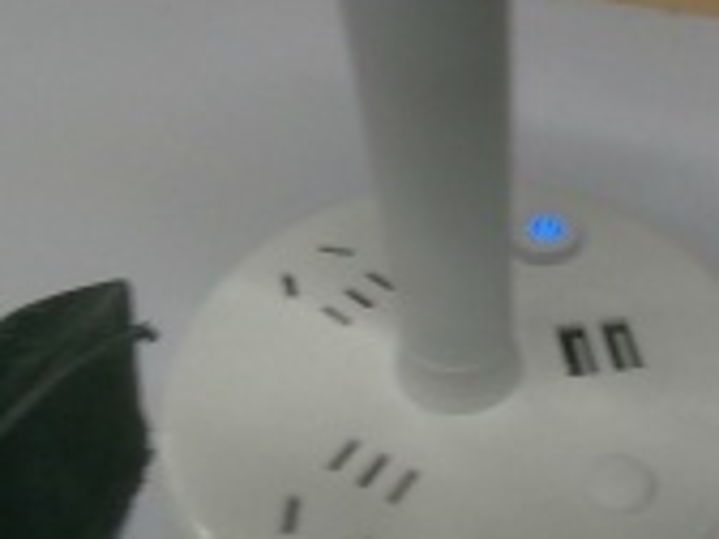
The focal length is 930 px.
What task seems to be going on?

No clear task is under way; the camera is just looking down at a round white power strip with a central post.

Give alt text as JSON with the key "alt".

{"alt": "A blurry view of a round white power strip with a central post, sockets, USB ports and a glowing blue button, beside a dark green leaf"}

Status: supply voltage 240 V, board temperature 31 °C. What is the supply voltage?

240 V

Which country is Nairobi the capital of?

Kenya

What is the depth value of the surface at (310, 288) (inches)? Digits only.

7.8

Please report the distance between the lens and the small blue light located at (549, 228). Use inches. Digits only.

7.8

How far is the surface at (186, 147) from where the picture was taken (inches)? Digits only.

11.5

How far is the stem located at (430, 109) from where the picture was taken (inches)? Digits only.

5.0

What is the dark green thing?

It is a plant leaf.

